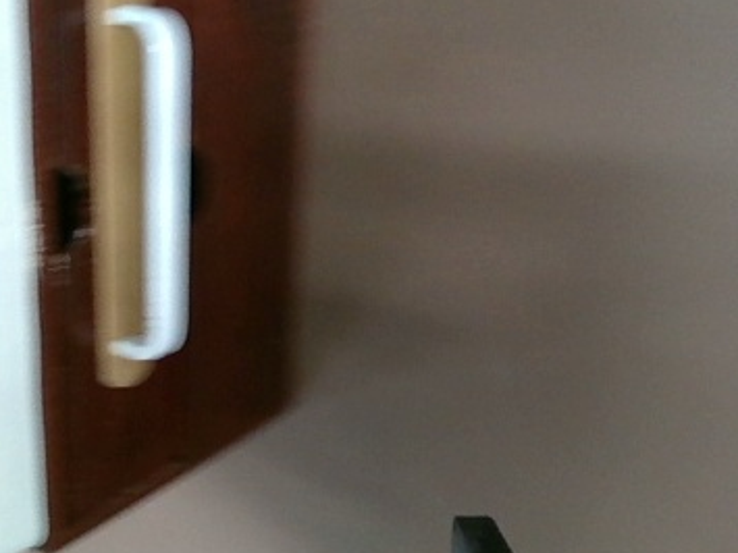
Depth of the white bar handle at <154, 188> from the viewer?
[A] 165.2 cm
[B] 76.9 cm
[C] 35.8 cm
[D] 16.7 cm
[C] 35.8 cm

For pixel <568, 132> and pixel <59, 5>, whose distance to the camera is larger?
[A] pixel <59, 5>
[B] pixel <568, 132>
[B] pixel <568, 132>

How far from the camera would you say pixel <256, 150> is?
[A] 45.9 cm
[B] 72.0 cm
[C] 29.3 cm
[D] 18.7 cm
[A] 45.9 cm

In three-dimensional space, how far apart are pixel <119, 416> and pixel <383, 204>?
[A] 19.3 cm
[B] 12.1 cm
[A] 19.3 cm

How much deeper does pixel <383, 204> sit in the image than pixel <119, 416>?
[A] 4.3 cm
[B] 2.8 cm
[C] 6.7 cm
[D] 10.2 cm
[C] 6.7 cm

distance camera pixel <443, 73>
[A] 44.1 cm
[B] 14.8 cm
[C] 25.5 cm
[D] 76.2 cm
[A] 44.1 cm

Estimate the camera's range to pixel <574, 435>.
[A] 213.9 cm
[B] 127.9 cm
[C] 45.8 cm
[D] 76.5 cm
[C] 45.8 cm

